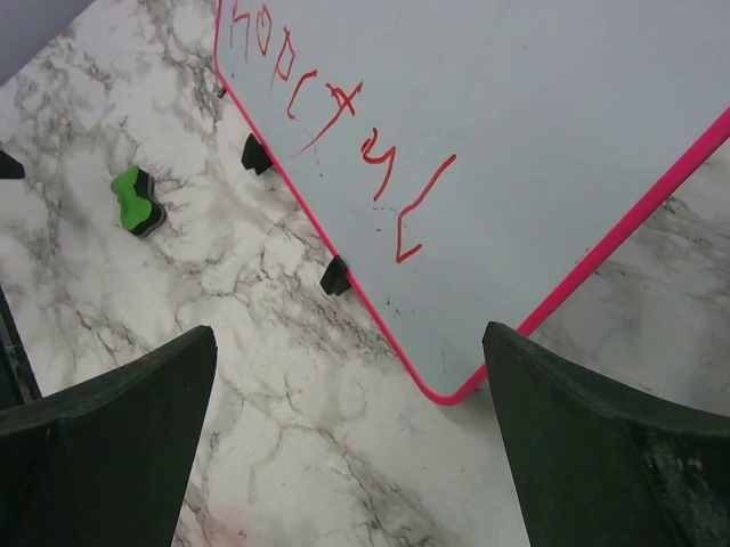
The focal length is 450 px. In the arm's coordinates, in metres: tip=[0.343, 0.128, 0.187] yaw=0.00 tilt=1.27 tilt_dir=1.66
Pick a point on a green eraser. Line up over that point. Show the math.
Green eraser: pixel (143, 213)
Going straight down, the gripper lands at: (424, 391)
Offset right in the image ≈ -0.258 m
Offset up in the image ≈ 0.178 m
Image right, in the arm's axes = (cos(yaw), sin(yaw)) = (cos(0.00), sin(0.00)) = (1.000, 0.000)
Image up, in the arm's axes = (-sin(yaw), cos(yaw)) = (0.000, 1.000)
Move = offset right × image right + offset up × image up = -0.258 × (1.000, 0.000) + 0.178 × (0.000, 1.000) = (-0.258, 0.178) m
Goal = tip + move = (0.343, 0.128) + (-0.258, 0.178) = (0.085, 0.306) m
Distance to move = √((-0.258)² + 0.178²) = 0.313 m
Lined up to begin with (within 0.02 m)? 0.313 ≥ 0.02, so no
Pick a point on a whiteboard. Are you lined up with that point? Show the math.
Whiteboard: pixel (470, 147)
Going straight down, the gripper lands at: (424, 391)
Offset right in the image ≈ 0.046 m
Offset up in the image ≈ 0.100 m
Image right, in the arm's axes = (cos(yaw), sin(yaw)) = (cos(0.00), sin(0.00)) = (1.000, 0.000)
Image up, in the arm's axes = (-sin(yaw), cos(yaw)) = (0.000, 1.000)
Move = offset right × image right + offset up × image up = 0.046 × (1.000, 0.000) + 0.100 × (0.000, 1.000) = (0.046, 0.100) m
Goal = tip + move = (0.343, 0.128) + (0.046, 0.100) = (0.389, 0.228) m
Distance to move = √(0.046² + 0.100²) = 0.110 m
Lined up (within 0.02 m)? 0.110 ≥ 0.02, so no
